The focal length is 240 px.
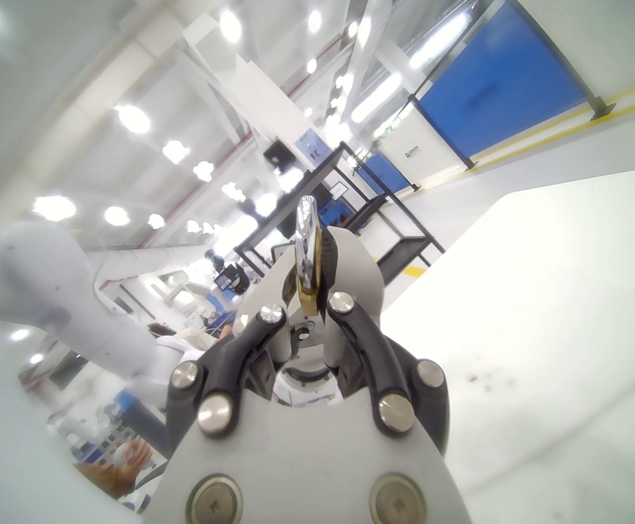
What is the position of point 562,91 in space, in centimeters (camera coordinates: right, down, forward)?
(185.0, -119.3, 158.7)

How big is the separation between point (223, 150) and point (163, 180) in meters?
1.328

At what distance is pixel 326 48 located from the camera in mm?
4326

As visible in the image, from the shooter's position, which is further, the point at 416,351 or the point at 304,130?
the point at 304,130

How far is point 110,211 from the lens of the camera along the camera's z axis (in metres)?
3.848

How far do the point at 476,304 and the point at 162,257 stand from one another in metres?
5.928

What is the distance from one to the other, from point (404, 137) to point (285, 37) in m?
2.545

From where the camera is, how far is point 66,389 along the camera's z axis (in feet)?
12.146

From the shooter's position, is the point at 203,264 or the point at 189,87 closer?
the point at 189,87

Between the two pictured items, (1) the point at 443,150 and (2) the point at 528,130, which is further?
(1) the point at 443,150

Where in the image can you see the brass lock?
(308, 293)

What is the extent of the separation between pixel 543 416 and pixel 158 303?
6052mm

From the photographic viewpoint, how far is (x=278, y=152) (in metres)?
3.439

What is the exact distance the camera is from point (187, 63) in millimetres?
3080

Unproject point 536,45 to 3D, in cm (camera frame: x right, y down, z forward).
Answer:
(156.2, -144.8, 149.0)

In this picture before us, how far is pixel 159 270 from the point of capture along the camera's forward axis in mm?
5223

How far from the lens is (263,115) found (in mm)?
3179

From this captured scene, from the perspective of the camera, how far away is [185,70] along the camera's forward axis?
3142mm
